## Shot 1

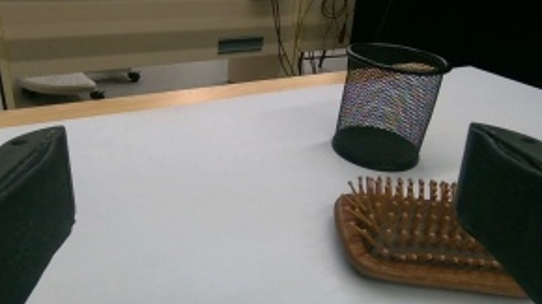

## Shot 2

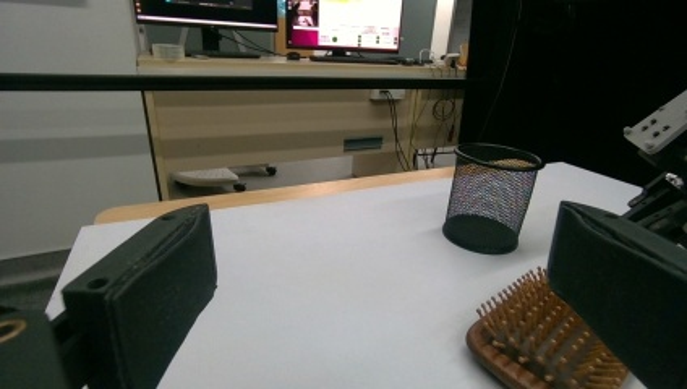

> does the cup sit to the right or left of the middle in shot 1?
right
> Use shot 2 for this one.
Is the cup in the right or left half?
right
